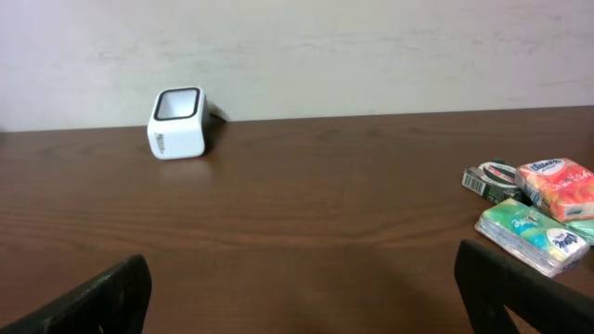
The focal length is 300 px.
Test item: indicate whether the packet seen at (x=529, y=235) is located left or right of the gripper. Reply in plain English.
Answer: Right, judging by the image.
Estimate the camera's range to the packet seen at (x=529, y=235). Reply in plain English.
Answer: About 10.8 in.
What's the sideways correction so the jaws line up with the orange-red pack? Reply in plain English.
Answer: Best guess: 10.5 in to the right.
In the approach direction, what's the distance between the fingertips and the orange-red pack? Reply in plain English.
Answer: 8.0 in.
